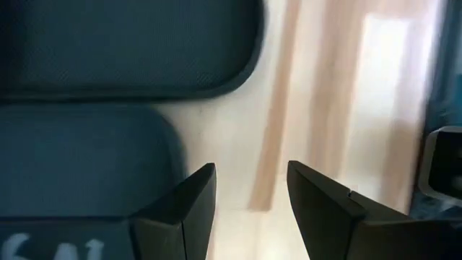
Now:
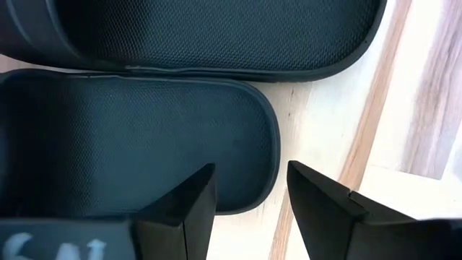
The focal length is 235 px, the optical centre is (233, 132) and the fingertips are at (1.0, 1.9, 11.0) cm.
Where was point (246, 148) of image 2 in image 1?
[152, 172]
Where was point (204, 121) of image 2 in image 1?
[105, 146]
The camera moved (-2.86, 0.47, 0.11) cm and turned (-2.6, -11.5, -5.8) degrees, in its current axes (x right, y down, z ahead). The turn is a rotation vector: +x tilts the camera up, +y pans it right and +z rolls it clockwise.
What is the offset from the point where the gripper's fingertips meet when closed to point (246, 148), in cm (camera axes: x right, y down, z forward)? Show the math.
In image 1: (152, 172)
Lens distortion: small
Corrected for the turn = (152, 172) rotated by (2.6, 11.5, 5.8) degrees = (199, 154)
Shift in x = 199 - 246 = -47 px
Pixels from centre = 199 - 233 = -34 px
Depth = (focal length · move right - pixels from centre · move ahead) / shift = (235 · (-2.86) - (-34) · 0.11) / (-47) = (-672.1 - (-3.74)) / (-47) = -668.36 / (-47) = 14.2 cm
Right of the camera = (x - centre x) · depth / focal length = (246 - 233) · 14.2 / 235 = 0.8 cm
Down from the camera = (y - centre y) · depth / focal length = (148 - 132) · 14.2 / 235 = 1.0 cm
Offset = (right, down, depth) - fingertips = (0.8, 1.0, 14.2) - (1.0, 1.9, 11.0) = (-0.2, -0.9, 3.2) cm
Between the fingers? no
